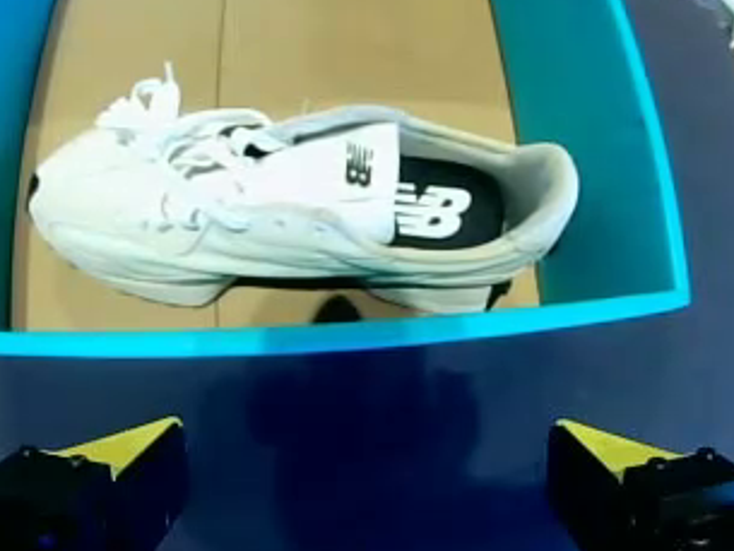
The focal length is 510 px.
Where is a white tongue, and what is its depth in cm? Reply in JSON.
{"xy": [345, 172], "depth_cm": 20.9}
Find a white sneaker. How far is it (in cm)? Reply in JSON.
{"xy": [174, 205], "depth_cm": 21.2}
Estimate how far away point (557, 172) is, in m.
0.213
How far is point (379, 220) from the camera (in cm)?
20.2
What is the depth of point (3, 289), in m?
0.265
